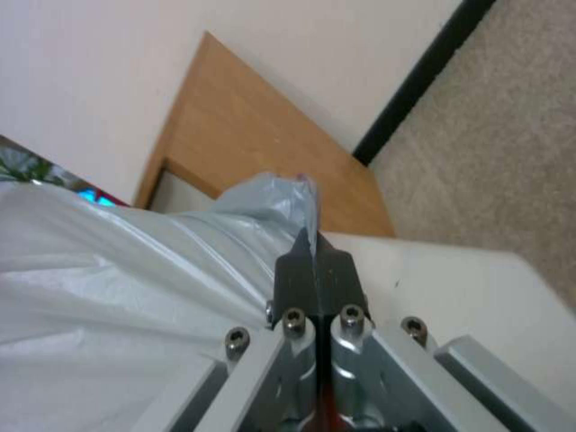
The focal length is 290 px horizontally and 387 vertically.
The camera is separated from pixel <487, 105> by 50.9 centimeters.
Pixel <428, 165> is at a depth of 57.6 centimeters.
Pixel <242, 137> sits 41.5 centimeters from the camera.
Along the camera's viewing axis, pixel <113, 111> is 62.8 centimeters out.
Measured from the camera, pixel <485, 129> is 49.8 centimeters away.
